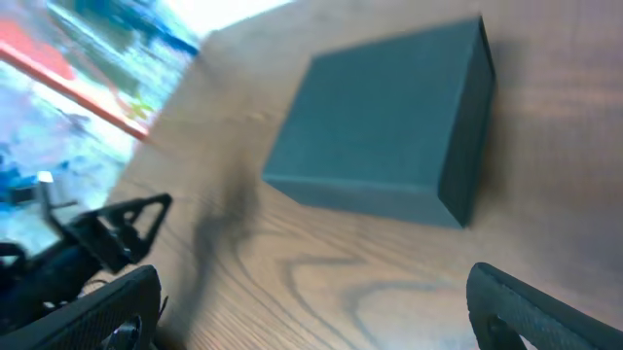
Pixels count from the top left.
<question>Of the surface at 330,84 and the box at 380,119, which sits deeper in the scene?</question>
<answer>the surface at 330,84</answer>
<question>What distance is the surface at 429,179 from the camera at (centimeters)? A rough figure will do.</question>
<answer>23 centimetres</answer>
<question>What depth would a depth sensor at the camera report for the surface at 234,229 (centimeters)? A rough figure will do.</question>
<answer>47 centimetres</answer>
